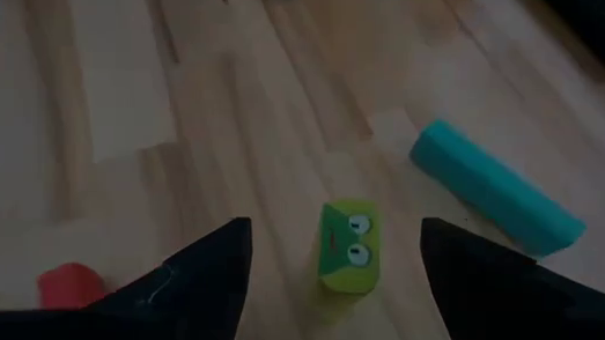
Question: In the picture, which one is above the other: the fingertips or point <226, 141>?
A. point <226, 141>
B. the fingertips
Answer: A

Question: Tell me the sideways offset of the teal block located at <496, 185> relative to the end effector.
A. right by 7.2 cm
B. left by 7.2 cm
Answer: A

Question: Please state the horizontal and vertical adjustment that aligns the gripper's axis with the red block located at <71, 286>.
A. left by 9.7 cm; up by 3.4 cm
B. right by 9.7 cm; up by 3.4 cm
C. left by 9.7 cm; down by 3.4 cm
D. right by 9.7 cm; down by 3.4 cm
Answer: C

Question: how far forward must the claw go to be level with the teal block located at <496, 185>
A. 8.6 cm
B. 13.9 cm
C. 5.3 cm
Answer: C

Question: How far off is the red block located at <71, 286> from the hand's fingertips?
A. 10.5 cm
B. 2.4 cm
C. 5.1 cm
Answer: A

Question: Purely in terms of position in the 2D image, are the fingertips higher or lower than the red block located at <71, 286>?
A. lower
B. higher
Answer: B

